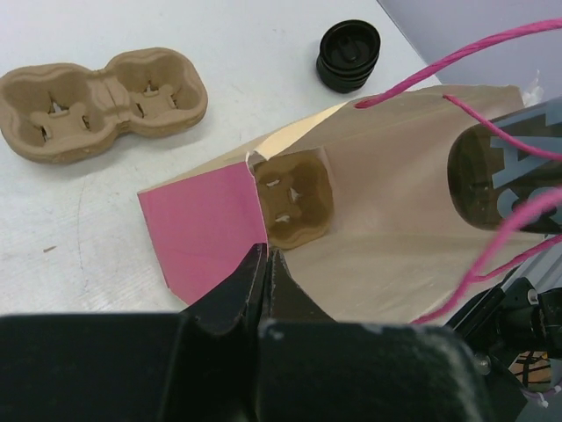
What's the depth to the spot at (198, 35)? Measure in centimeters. Maybe 52 centimeters.
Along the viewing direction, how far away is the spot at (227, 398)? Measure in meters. Its depth is about 0.06 meters.
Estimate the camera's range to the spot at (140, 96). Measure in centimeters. Looks like 43 centimeters.
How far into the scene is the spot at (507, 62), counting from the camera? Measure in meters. About 0.62 meters.
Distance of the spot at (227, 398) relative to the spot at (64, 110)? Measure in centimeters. Roughly 44 centimeters in a straight line.
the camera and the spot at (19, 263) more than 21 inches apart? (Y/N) N
